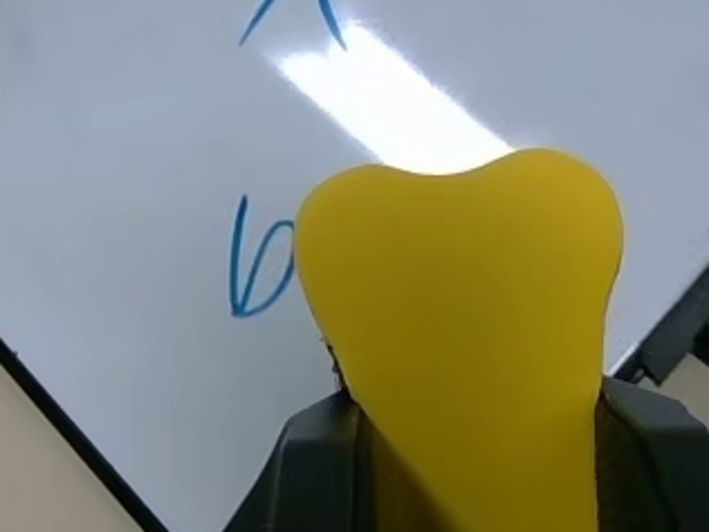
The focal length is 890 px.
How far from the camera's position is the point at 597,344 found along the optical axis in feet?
0.305

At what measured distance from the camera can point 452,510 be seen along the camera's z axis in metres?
0.089

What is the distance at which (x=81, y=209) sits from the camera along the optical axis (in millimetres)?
237

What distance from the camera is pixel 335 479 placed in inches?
2.92

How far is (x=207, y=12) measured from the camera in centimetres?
22.7

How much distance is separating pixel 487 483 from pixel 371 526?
2.0cm

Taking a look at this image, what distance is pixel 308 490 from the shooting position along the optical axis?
7.3cm

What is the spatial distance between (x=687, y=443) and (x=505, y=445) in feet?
0.065

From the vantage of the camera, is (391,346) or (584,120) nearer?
(391,346)

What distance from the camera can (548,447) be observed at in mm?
90

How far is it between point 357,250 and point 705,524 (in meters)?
0.045

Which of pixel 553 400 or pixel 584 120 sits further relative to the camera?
pixel 584 120

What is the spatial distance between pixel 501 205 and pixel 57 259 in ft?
0.551

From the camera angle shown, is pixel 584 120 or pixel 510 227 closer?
pixel 510 227

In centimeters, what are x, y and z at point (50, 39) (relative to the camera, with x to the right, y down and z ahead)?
(-8.3, -6.1, 24.9)

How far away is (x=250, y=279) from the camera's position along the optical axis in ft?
0.700

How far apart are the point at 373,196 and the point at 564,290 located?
2.3 cm

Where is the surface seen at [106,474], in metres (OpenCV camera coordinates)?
(-0.060, 0.051, 0.214)

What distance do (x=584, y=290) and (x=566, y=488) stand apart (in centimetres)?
2.1

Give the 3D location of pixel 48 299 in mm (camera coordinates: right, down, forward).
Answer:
(-79, 9, 232)

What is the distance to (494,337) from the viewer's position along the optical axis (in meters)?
0.092
